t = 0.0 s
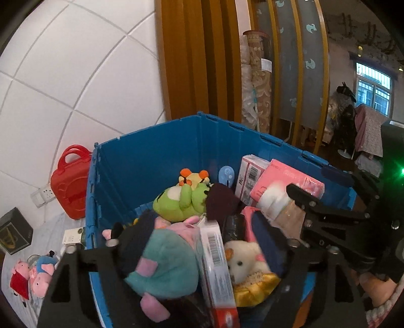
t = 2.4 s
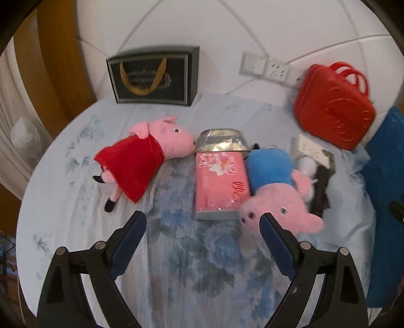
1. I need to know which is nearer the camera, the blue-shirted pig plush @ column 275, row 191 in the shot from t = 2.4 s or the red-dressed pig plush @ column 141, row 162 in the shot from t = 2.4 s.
the blue-shirted pig plush
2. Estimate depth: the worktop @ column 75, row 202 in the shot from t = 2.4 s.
0.247 m
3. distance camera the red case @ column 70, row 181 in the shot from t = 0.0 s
0.452 m
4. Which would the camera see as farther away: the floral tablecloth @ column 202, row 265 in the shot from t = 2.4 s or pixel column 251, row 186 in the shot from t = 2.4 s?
pixel column 251, row 186 in the shot from t = 2.4 s
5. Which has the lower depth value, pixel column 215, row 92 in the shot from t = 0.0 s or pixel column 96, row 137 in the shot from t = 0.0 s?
pixel column 96, row 137 in the shot from t = 0.0 s
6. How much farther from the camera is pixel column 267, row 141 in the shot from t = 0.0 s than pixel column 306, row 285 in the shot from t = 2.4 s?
0.332 m
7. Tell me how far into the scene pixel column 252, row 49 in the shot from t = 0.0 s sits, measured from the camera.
0.896 m
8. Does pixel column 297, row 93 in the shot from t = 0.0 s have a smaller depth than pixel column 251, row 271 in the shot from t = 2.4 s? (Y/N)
N
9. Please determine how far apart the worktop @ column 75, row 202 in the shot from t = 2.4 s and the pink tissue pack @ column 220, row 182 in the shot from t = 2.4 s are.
0.299 m
